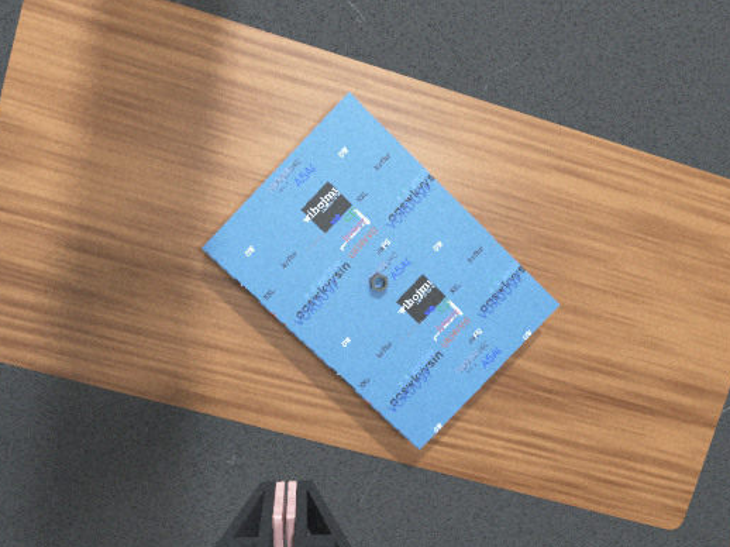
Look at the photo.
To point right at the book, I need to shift 59 millimetres right and 61 millimetres up.
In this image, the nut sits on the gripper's right.
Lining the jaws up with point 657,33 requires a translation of 223 millimetres right and 184 millimetres up.
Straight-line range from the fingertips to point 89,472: 259 millimetres.
